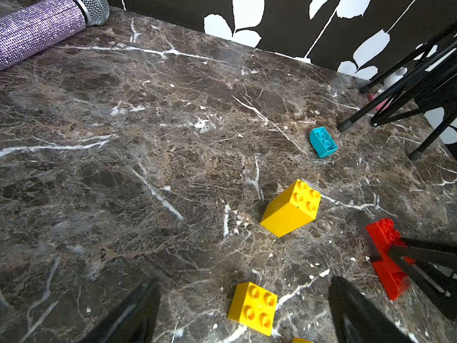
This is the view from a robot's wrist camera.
- If the image's left-right axis were reversed, which side of the glittery purple microphone would the tall yellow lego brick at (292, 210) be on: left or right? Answer in JSON.
- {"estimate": "left"}
- Shifting the gripper to the camera's right: is that moving closer to the tall yellow lego brick at (292, 210)? Answer in JSON.
- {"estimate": "yes"}
- If a box is put right beside the blue brick at (322, 141) on its left-hand side in the picture, is it horizontally closer to the glittery purple microphone than the blue brick at (322, 141) is? Answer in JSON.
- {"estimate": "yes"}
- Dragging both straight at the camera, does the glittery purple microphone reach it after the blue brick at (322, 141)? Answer in JSON.
- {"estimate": "no"}
